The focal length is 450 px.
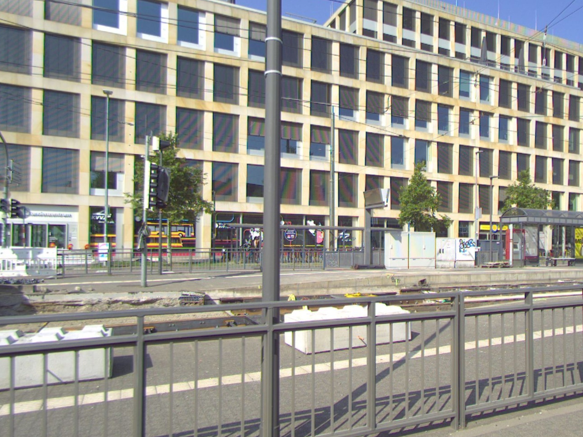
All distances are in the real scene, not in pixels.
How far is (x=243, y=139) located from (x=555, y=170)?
3697cm

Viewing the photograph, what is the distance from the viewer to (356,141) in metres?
40.3

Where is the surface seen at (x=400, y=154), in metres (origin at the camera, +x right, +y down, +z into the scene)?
(10.50, -5.91, 42.13)

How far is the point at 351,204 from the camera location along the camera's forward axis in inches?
1573

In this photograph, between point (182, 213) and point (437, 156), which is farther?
point (437, 156)

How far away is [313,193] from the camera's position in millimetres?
38666

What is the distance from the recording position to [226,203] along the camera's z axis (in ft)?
118

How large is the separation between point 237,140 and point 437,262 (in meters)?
20.7

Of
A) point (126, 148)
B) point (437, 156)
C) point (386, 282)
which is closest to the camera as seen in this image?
point (386, 282)

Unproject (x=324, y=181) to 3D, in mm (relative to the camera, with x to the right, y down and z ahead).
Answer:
(2981, -3077, 39239)

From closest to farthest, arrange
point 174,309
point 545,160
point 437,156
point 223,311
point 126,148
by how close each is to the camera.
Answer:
1. point 223,311
2. point 174,309
3. point 126,148
4. point 437,156
5. point 545,160

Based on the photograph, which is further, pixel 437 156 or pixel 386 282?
pixel 437 156

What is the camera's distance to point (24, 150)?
105 ft

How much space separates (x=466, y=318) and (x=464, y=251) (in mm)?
15173

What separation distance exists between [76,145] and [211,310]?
24.3 m

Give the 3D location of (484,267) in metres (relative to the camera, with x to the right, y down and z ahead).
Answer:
(8.80, 2.13, 19.46)

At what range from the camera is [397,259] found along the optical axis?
20446 millimetres

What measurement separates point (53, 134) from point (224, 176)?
11594mm

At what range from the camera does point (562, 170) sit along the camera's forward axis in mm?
49361

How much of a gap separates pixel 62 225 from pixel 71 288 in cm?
2117

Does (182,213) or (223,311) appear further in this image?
(182,213)

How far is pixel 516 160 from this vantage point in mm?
47216

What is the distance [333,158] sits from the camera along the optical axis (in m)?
39.3
